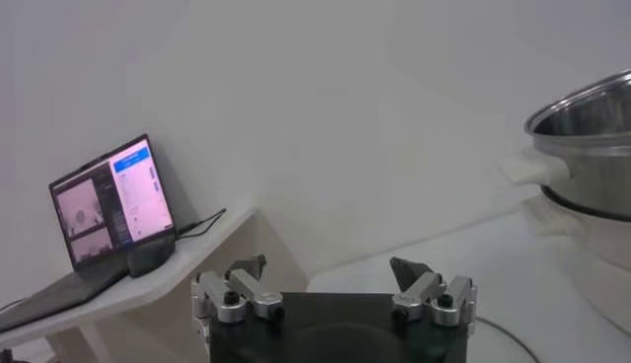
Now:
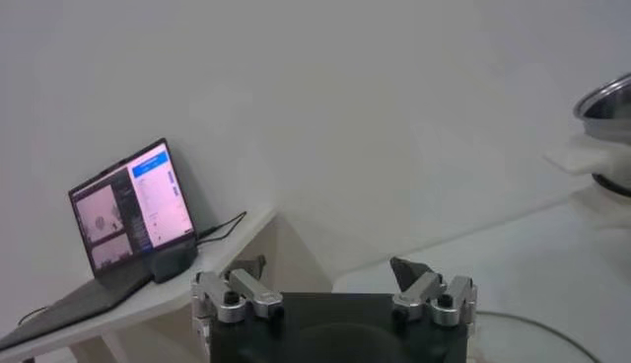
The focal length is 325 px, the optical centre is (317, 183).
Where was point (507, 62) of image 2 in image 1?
[477, 72]
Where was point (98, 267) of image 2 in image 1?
[77, 260]
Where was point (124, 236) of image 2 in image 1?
[104, 230]
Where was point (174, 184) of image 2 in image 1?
[154, 180]
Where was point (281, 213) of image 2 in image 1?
[260, 211]
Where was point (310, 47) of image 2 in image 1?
[290, 50]
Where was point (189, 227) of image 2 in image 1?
[169, 222]
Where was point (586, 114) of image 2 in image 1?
[535, 129]
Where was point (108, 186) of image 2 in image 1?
[90, 180]
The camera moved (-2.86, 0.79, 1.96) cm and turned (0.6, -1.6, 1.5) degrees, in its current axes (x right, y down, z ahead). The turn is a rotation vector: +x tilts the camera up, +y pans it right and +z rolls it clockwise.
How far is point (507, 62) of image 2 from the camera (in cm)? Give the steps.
In image 1: (477, 72)
Lens distortion: small
Corrected for the turn = (477, 72) rotated by (-0.6, 1.6, -1.5) degrees = (485, 70)
Parallax in x = 485 - 507 = -22 px
Pixels from centre = 485 - 317 = 168 px
Depth = (focal length × move right - pixels from centre × move ahead) / parallax = (325 × (-2.86) - 168 × 1.96) / (-22) = (-929.5 - 329.28) / (-22) = -1258.78 / (-22) = 57.2 cm
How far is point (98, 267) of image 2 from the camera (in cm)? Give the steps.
In image 1: (77, 260)
Lens distortion: small
Corrected for the turn = (77, 260) rotated by (-0.6, 1.6, -1.5) degrees = (92, 268)
Parallax in x = 92 - 98 = -6 px, too small to triangulate
Depth by eye ≈ 84.3 cm
